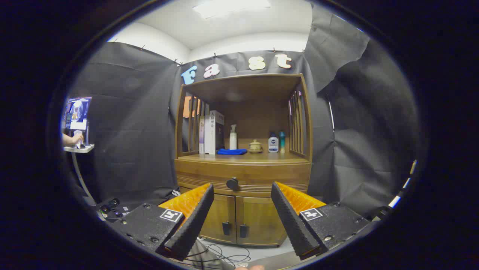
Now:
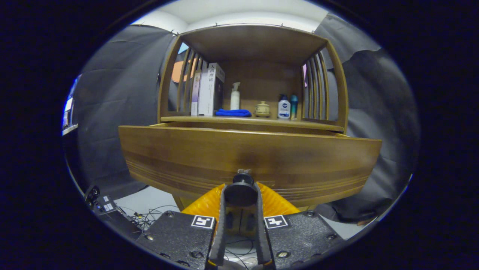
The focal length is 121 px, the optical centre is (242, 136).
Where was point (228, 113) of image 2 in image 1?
[226, 153]
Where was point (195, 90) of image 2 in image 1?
[201, 134]
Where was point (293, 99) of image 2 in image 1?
[281, 135]
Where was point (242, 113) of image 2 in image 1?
[237, 152]
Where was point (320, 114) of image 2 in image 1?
[300, 149]
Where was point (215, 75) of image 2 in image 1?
[215, 122]
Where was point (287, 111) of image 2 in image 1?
[276, 146]
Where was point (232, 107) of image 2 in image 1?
[231, 146]
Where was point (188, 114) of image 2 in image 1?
[197, 152]
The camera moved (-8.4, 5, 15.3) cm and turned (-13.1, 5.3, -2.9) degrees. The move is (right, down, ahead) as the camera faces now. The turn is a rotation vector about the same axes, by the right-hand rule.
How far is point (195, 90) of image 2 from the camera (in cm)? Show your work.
Match in image 1: (201, 134)
Lens distortion: too large to triangulate
Depth ≈ 44.8 cm
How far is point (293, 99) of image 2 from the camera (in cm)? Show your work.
Match in image 1: (281, 135)
Lens distortion: too large to triangulate
Depth ≈ 53.8 cm
